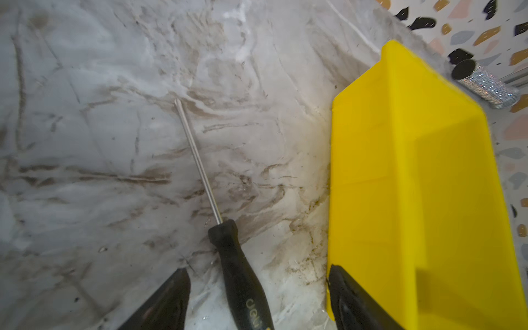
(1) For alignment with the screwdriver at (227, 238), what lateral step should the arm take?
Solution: left: 2.3 cm
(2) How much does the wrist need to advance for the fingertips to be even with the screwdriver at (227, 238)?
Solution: 3.3 cm
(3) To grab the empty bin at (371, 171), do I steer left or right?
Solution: right
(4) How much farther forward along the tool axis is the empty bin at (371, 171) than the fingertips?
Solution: 6.8 cm
